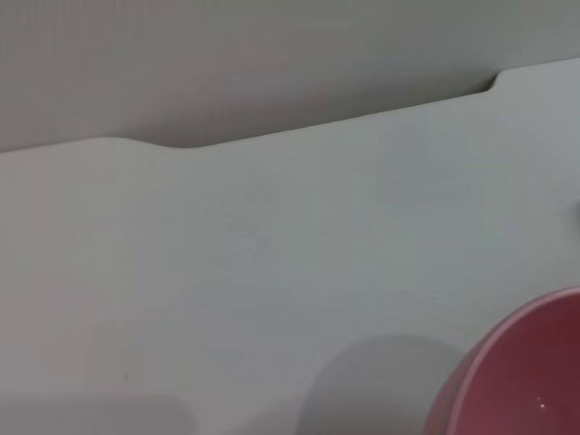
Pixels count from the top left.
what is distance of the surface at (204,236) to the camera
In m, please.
That's 0.321 m.
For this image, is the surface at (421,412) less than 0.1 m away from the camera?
no
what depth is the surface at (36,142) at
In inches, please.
Maybe 13.1 in.
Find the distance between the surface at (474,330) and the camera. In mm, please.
About 323 mm from the camera.
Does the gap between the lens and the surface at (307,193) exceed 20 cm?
yes
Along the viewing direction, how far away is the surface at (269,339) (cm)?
That's 28.6 cm.
